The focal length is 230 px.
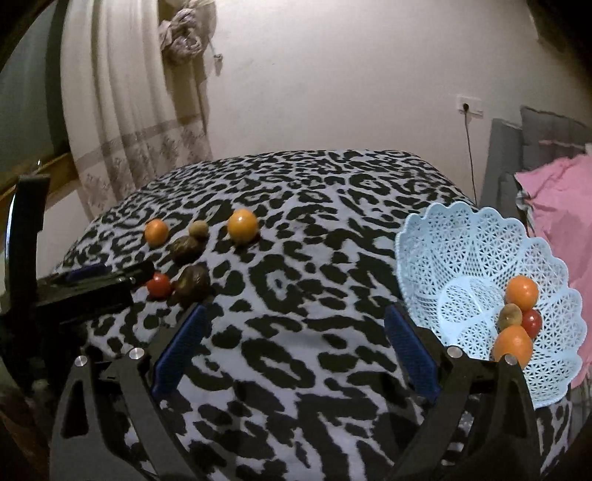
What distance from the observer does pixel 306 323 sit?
17.5cm

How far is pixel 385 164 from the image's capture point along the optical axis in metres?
0.445

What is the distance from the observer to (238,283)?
0.223m

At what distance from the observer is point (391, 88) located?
88.4 cm

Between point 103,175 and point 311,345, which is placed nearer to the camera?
point 311,345

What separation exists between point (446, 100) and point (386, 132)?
0.417 meters

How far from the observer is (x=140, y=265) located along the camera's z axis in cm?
16.7

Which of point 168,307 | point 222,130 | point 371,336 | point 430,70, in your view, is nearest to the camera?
point 371,336

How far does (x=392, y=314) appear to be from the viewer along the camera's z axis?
101 mm

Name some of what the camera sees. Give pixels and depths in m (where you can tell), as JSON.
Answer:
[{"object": "leopard-print cloth", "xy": [296, 296], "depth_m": 0.202}, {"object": "red tomato", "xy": [159, 285], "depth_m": 0.206}, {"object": "blue lace basket", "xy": [462, 251]}]

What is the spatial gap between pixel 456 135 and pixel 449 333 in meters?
1.273

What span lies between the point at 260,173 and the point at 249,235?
0.239 m

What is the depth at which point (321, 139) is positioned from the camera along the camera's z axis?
1.130 meters

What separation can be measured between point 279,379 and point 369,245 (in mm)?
171

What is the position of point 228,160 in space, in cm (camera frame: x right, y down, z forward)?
(-17.4, -21.9, 56.2)

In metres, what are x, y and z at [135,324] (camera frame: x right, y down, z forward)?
(-0.165, 0.085, 0.183)

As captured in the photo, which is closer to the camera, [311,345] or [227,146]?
[311,345]

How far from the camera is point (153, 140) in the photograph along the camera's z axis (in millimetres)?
842
